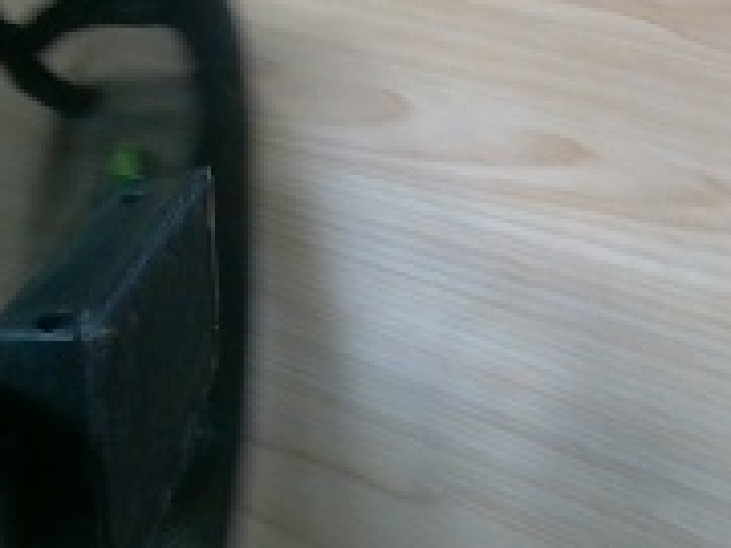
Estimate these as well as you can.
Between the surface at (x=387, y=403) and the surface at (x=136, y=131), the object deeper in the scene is the surface at (x=136, y=131).
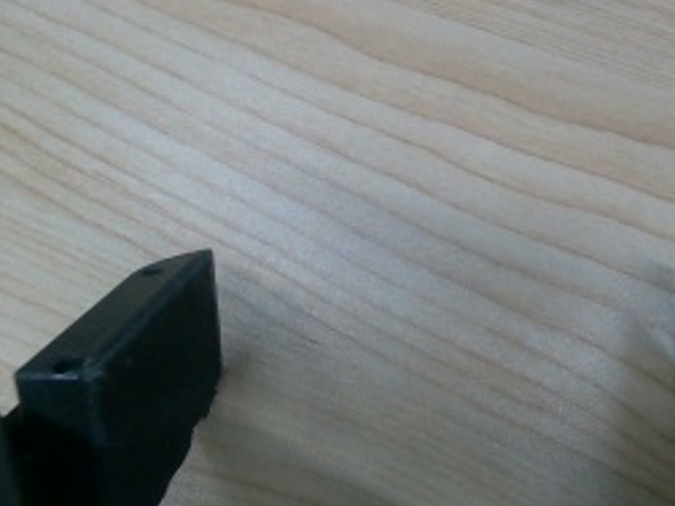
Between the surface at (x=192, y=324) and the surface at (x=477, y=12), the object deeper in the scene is the surface at (x=477, y=12).
